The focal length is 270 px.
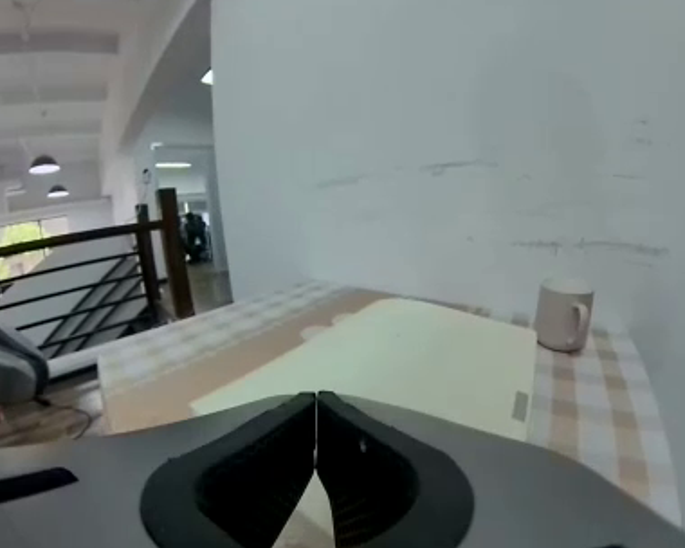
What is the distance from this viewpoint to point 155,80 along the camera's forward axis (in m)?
1.576

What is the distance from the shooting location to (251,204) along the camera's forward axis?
0.990 meters

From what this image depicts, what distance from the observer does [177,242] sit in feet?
6.721

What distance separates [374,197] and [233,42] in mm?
967

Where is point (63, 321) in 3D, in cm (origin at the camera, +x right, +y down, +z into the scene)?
(-317.4, 60.7, 220.0)

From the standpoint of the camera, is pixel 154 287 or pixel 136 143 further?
pixel 136 143

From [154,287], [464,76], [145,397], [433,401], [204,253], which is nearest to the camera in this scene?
[433,401]

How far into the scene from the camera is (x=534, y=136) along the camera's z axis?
400 millimetres

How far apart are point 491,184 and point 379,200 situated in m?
0.255

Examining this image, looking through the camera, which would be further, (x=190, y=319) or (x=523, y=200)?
(x=190, y=319)

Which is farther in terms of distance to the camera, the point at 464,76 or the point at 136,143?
the point at 136,143

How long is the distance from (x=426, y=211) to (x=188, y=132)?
15.650 feet

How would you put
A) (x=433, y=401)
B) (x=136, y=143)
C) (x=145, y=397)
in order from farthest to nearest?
(x=136, y=143), (x=145, y=397), (x=433, y=401)

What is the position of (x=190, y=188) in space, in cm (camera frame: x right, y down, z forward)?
(-274.1, -155.0, 432.4)

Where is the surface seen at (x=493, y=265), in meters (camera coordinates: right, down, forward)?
(0.294, -0.014, 0.505)

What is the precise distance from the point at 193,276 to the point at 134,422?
4.696 meters

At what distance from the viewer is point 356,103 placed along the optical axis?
607mm

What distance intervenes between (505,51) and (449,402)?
22.79 inches

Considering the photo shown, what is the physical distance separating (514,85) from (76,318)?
401.6 centimetres

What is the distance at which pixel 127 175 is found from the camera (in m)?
3.501

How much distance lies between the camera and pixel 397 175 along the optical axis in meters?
0.592

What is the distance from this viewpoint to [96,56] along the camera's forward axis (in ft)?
7.522

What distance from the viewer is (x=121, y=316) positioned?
8.483 ft
